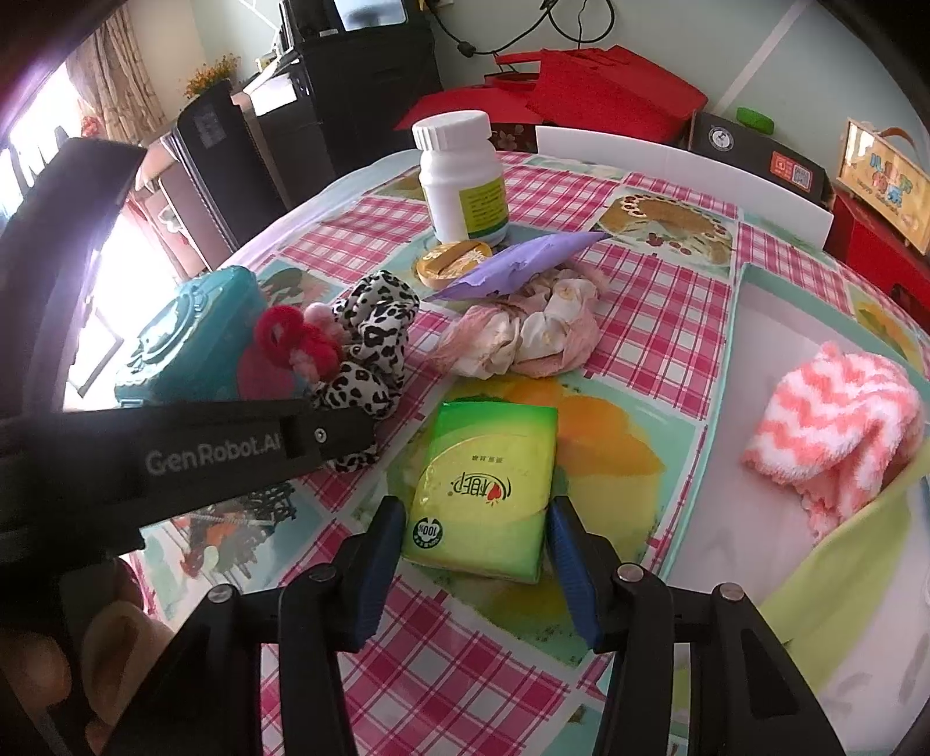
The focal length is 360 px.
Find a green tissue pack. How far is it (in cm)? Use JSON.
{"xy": [489, 489], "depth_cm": 11.7}
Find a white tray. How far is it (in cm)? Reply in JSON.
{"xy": [773, 326], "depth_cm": 15.8}
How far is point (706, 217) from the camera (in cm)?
23.5
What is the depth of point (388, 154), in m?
0.57
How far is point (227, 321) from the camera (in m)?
0.12
